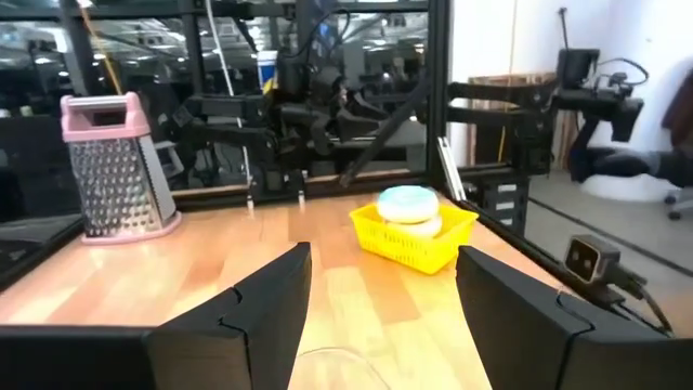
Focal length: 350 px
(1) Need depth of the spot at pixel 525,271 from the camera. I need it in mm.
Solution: The depth is 453 millimetres.
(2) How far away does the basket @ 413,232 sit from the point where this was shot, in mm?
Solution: 459 millimetres or so.
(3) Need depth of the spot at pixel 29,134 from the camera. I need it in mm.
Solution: 1876 millimetres.
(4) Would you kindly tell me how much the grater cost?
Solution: I can't tell from the photo.
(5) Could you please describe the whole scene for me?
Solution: A wooden tabletop holds a metal grater with pink trim on the left and a yellow plastic container with round, pale items further right. Two dark gripper fingers reach in from the bottom of the view. Behind the table are black robotic equipment, a dark metal frame and large windows.
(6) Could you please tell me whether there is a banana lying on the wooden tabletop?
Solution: No, there is no banana on the tabletop.
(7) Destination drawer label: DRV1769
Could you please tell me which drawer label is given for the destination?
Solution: DRV1769
